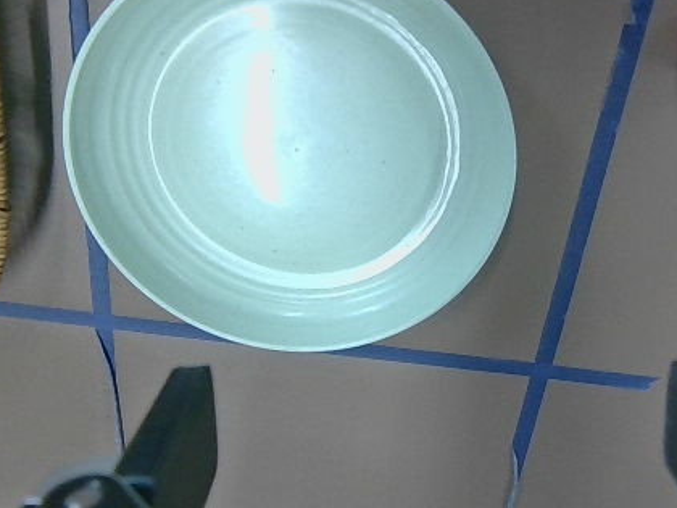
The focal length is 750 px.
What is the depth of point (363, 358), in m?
0.405
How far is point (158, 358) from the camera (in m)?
0.411
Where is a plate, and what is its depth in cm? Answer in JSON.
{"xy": [292, 137], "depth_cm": 34.0}
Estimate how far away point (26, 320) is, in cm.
40.3
